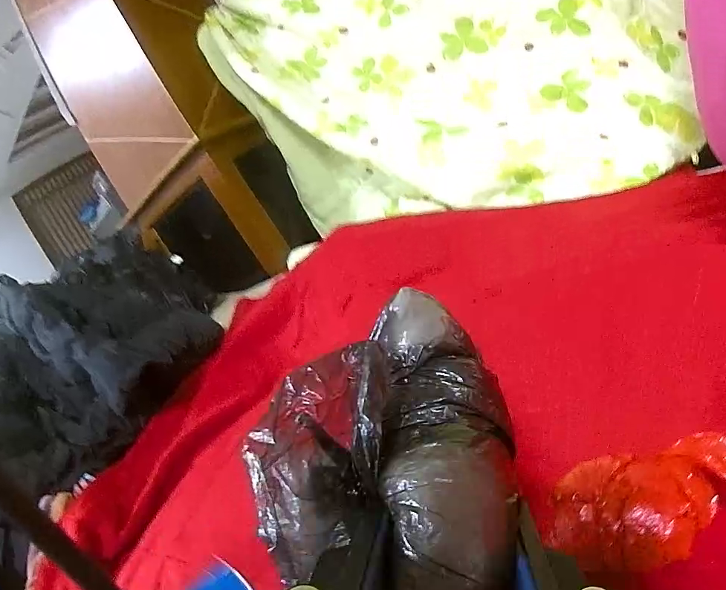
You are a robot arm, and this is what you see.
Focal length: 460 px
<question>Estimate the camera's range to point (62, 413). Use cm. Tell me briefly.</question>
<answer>Point (62, 413) is at a depth of 66 centimetres.</answer>
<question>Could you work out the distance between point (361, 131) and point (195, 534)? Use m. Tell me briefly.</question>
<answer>The straight-line distance between point (361, 131) and point (195, 534) is 0.75 metres.</answer>
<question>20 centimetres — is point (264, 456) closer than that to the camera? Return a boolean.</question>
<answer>true</answer>
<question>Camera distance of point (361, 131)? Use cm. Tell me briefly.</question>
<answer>The z-distance from the camera to point (361, 131) is 87 centimetres.</answer>
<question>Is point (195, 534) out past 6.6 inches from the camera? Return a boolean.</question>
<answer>true</answer>
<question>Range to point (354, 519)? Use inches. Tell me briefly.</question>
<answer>The z-distance from the camera to point (354, 519) is 4 inches.</answer>
